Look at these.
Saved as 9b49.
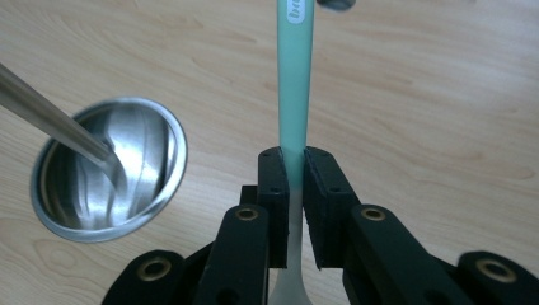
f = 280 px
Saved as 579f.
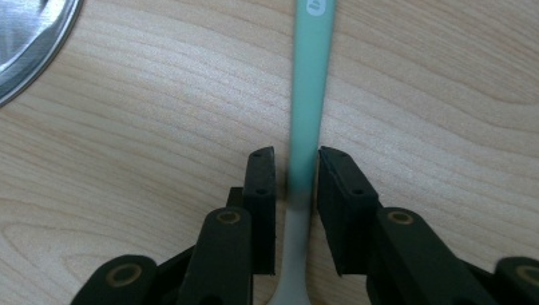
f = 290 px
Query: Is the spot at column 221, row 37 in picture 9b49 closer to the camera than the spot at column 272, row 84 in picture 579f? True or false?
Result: false
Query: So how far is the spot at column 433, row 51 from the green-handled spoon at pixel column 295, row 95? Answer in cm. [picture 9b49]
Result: 28.8
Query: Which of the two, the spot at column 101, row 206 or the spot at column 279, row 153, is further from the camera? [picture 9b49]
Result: spot at column 101, row 206
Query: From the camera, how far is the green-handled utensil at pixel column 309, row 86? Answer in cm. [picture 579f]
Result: 10.9
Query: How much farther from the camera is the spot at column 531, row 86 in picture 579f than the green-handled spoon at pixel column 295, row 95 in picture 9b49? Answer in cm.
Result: 2.3
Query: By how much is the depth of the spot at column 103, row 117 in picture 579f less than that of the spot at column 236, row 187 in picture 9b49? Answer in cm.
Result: 13.0
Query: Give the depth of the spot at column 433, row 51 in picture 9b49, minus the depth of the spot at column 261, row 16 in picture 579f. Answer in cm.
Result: 18.6
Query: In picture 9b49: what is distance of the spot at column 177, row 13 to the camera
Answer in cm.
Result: 34.9
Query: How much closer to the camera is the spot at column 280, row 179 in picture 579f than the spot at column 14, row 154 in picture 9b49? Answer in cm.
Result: 17.8
